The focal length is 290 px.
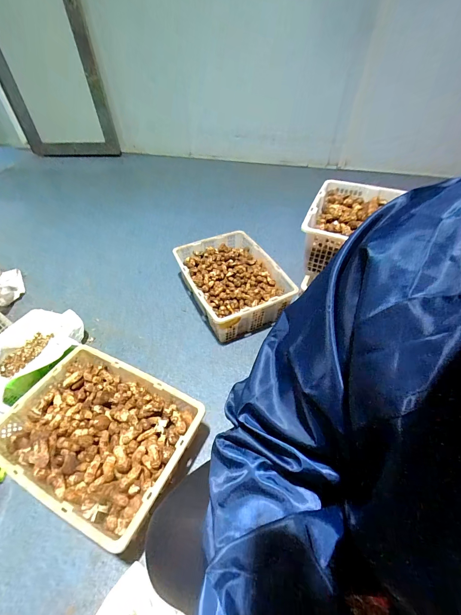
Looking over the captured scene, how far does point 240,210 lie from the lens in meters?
1.840

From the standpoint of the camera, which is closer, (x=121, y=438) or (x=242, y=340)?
(x=121, y=438)

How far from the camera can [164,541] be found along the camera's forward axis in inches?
12.74

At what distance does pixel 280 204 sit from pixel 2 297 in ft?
4.886

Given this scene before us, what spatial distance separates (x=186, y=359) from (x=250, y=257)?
1.665 feet

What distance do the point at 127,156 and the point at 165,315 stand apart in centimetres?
166.6

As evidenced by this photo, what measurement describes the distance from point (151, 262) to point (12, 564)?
115.8 cm

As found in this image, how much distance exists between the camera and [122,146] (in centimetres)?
226.3

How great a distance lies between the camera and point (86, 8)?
5.332 ft

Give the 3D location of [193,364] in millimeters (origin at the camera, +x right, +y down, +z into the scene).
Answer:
(-134, 204, 1033)

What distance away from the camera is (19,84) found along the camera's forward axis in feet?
6.480

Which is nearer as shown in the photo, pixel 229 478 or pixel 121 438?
pixel 229 478

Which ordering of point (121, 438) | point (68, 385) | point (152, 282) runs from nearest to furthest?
1. point (121, 438)
2. point (68, 385)
3. point (152, 282)

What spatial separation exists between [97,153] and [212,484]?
2752 mm

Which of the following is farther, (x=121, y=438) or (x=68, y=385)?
(x=68, y=385)

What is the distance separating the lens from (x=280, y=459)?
0.257 m

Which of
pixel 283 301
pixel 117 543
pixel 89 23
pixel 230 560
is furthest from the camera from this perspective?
pixel 89 23

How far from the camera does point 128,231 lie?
1890 mm

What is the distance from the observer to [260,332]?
1.122m

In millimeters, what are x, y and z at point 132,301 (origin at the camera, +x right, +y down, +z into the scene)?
(-432, -25, 1257)

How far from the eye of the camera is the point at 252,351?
3.542 ft

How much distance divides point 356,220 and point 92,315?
1.031m

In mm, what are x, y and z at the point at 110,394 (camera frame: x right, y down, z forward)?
(-337, 243, 797)
